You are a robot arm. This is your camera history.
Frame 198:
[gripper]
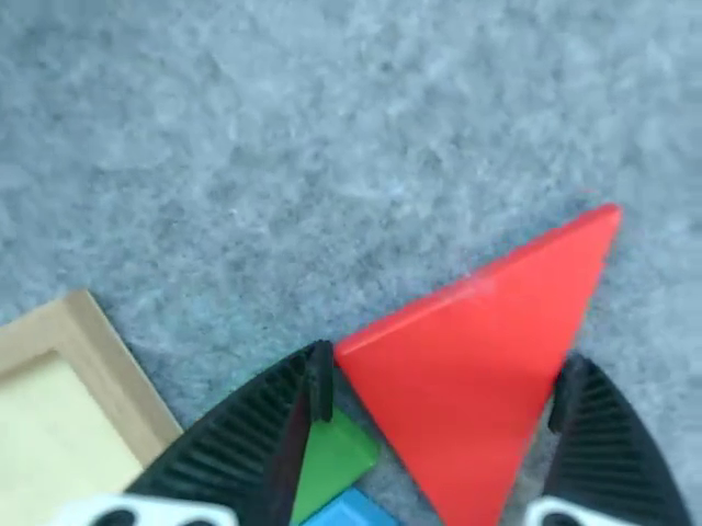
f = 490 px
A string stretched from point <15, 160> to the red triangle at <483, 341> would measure 5 inches.
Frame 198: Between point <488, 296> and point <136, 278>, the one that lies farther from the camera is point <136, 278>.
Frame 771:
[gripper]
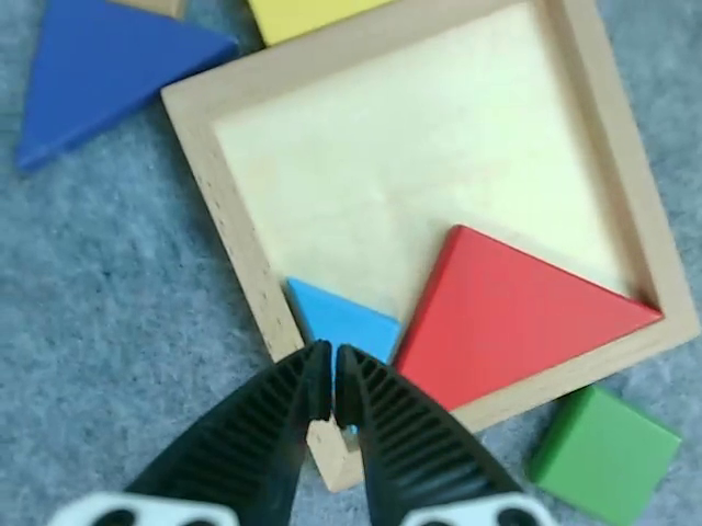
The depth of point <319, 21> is 5 inches.
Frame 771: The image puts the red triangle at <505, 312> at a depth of 6 inches.
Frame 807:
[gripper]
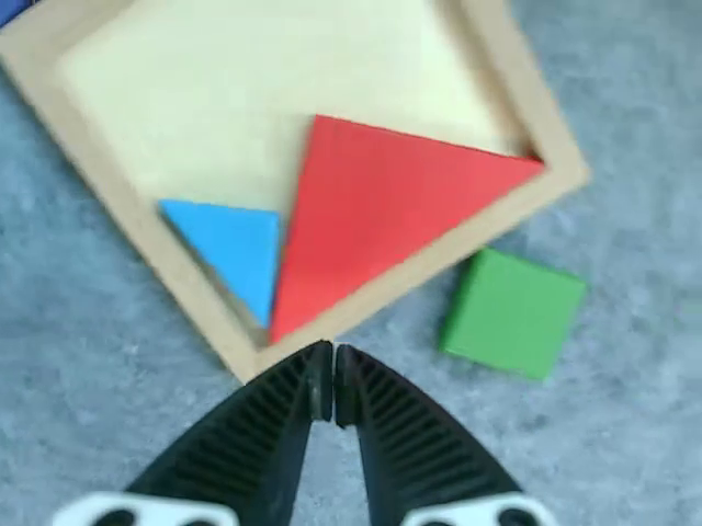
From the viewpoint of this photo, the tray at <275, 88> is 6 inches away.
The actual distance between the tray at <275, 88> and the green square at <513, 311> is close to 4 inches.
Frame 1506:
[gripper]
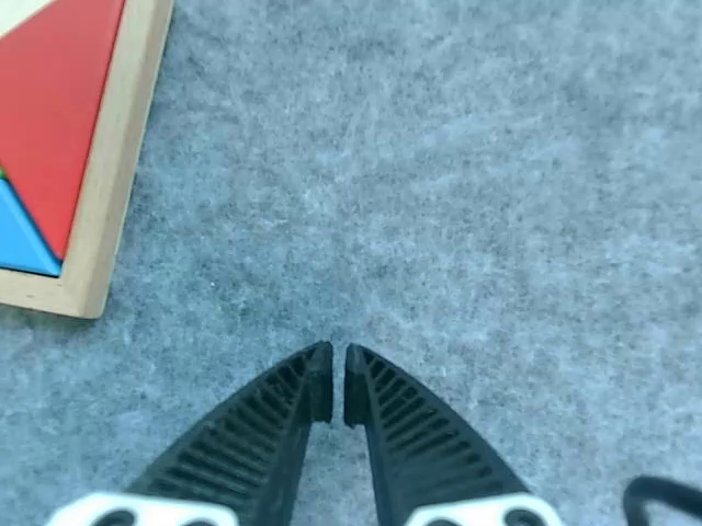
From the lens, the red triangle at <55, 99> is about 6 inches away.
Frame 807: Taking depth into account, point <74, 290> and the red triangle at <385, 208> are 4 inches apart.
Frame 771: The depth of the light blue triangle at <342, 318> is 5 inches.
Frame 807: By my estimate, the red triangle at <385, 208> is 6 inches from the camera.
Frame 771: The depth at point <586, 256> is 6 inches.
